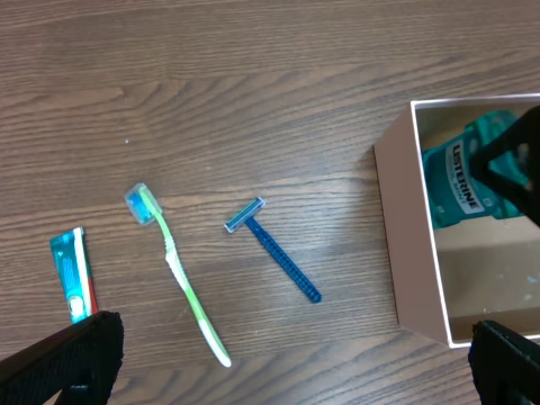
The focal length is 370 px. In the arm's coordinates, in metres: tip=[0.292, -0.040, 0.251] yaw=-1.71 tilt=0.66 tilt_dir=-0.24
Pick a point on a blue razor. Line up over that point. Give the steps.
Blue razor: pixel (244, 217)
Spot straight below the gripper: (271, 292)
Gap right in the image ≈ -0.028 m
Gap up in the image ≈ 0.069 m
Image right, in the arm's axes = (cos(yaw), sin(yaw)) = (cos(-1.71), sin(-1.71)) = (-0.139, -0.990)
Image up, in the arm's axes = (-sin(yaw), cos(yaw)) = (0.990, -0.139)
Move = gap right × image right + gap up × image up = -0.028 × (-0.139, -0.990) + 0.069 × (0.990, -0.139) = (0.072, 0.018) m
Goal = tip + move = (0.292, -0.040) + (0.072, 0.018) = (0.364, -0.022) m
Length of the move = √(0.072² + 0.018²) = 0.074 m
Lined up before the move (within 0.02 m)? 0.074 ≥ 0.02, so no
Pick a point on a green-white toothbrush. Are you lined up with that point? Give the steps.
Green-white toothbrush: pixel (144, 207)
Spot straight below the gripper: (271, 292)
Gap right in the image ≈ -0.123 m
Gap up in the image ≈ 0.078 m
Image right, in the arm's axes = (cos(yaw), sin(yaw)) = (cos(-1.71), sin(-1.71)) = (-0.139, -0.990)
Image up, in the arm's axes = (-sin(yaw), cos(yaw)) = (0.990, -0.139)
Move = gap right × image right + gap up × image up = -0.123 × (-0.139, -0.990) + 0.078 × (0.990, -0.139) = (0.094, 0.111) m
Goal = tip + move = (0.292, -0.040) + (0.094, 0.111) = (0.386, 0.071) m
Length of the move = √(0.094² + 0.111²) = 0.145 m
Lined up (within 0.02 m)? 0.145 ≥ 0.02, so no
